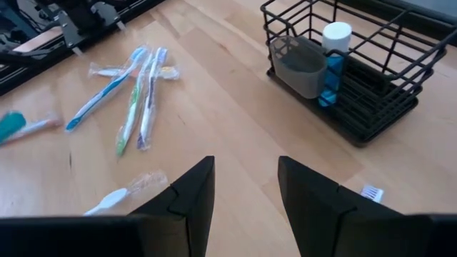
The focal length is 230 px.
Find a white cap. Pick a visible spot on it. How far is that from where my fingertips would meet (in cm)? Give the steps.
Where the fingertips would meet: at (249, 165), depth ≈ 10.9 cm
White cap: at (337, 31), depth ≈ 19.3 cm
Forward = object depth - fingertip depth = 19.3 - 10.9 = 8.4 cm
Right of the fingertips ≈ 8.2 cm
Down from the fingertips ≈ -9.8 cm
Distance = sqrt(forward^2 + right^2 + down^2) = sqrt(8.4^2 + 8.2^2 + (-9.8)^2) = 15.3 cm
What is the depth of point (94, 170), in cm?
30.8
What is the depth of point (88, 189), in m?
0.29
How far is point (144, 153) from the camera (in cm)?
30.2
